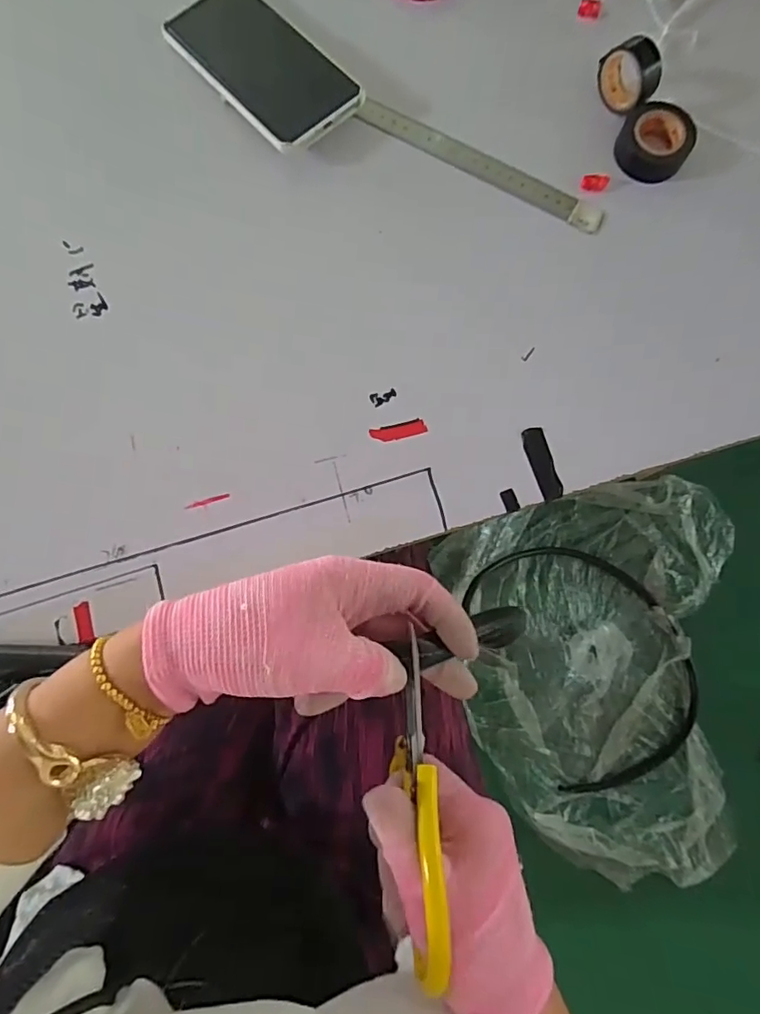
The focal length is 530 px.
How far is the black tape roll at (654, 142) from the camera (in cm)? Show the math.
Endpoints: (614, 142), (695, 142)
Real size: about 6.0 cm
Apparent size = 695 - 614 = 81 px
Depth = focal length * real size / apparent size = 530 * 6.0 / 81 = 39.3 cm
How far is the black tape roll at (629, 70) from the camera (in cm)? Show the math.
Endpoints: (628, 39), (628, 114)
Real size: about 5.5 cm
Apparent size = 114 - 39 = 75 px
Depth = focal length * real size / apparent size = 530 * 5.5 / 75 = 38.9 cm
